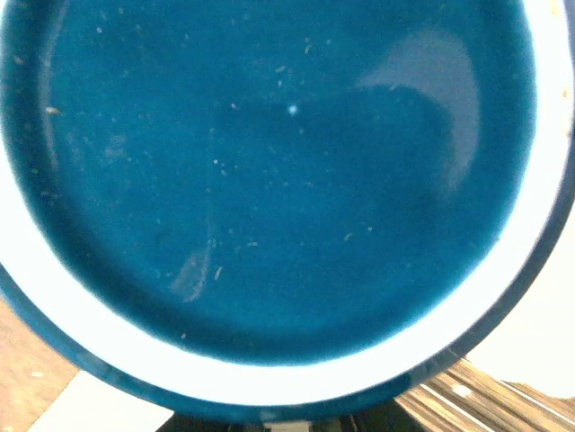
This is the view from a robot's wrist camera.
the spot at pixel (530, 355) → the spot at pixel (218, 73) length (cm):
21.9
the spot at pixel (493, 389) → the spot at pixel (529, 380) length (cm):
3.9
the spot at pixel (66, 409) → the spot at pixel (568, 318) length (cm):
43.9
